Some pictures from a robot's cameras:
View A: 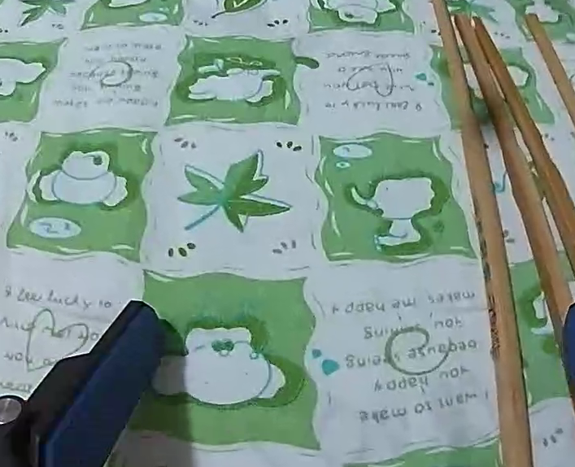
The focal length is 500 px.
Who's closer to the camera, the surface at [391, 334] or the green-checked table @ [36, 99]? The surface at [391, 334].
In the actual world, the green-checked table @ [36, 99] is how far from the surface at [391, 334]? 5.5 inches.
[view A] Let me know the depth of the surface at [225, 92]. 6.4 inches.
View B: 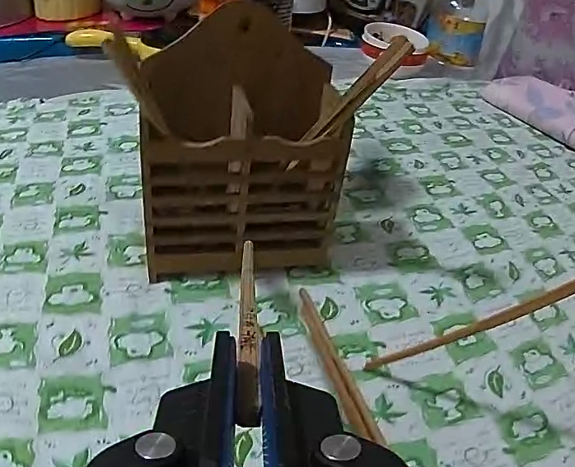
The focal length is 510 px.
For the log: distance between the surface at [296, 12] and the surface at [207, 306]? 31.2 inches.
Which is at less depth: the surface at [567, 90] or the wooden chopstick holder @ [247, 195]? The wooden chopstick holder @ [247, 195].
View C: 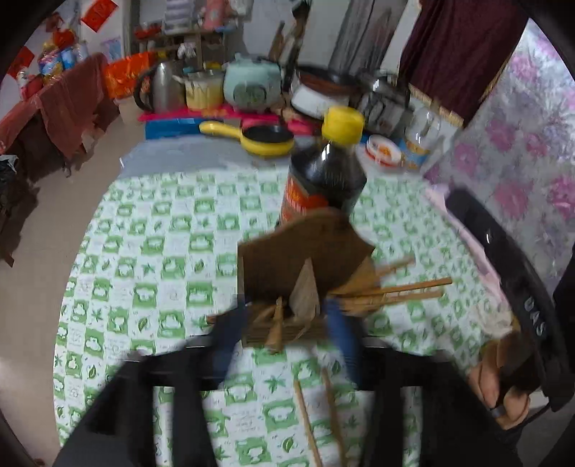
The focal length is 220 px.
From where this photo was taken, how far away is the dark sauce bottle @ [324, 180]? 7.0 inches.
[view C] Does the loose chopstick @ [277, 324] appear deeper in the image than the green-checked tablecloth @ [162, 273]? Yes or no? No.
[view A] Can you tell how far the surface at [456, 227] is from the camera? 5.5 inches.
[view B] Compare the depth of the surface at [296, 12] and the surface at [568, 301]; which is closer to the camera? The surface at [568, 301].
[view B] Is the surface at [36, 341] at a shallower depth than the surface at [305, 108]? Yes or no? Yes.
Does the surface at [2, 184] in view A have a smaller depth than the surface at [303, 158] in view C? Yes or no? Yes.
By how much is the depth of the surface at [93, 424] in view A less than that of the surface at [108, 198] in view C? 11.9 inches.
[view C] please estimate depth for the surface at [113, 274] 11.5 inches.
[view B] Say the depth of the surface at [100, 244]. 15.7 inches.
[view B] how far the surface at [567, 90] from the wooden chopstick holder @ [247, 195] 25.8 inches.
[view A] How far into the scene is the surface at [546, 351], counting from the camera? 4.8 inches.
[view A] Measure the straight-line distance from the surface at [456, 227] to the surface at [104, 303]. 4.0 inches.
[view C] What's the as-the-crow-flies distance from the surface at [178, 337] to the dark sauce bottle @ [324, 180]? 10.9 inches.
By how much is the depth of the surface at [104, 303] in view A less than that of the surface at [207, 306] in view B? 9.4 inches.
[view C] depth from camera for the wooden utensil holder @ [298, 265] 9.1 inches.
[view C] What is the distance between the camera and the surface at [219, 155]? 21.0 inches.
